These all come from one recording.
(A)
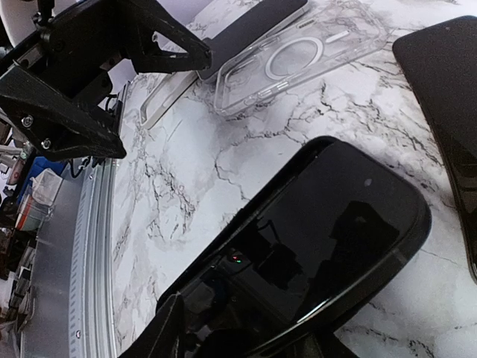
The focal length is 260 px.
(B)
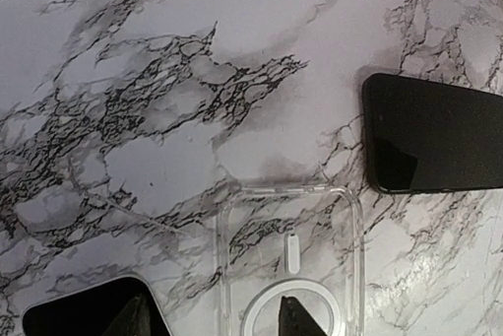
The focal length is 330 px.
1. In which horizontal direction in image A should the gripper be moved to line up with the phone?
Right.
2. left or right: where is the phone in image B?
Right.
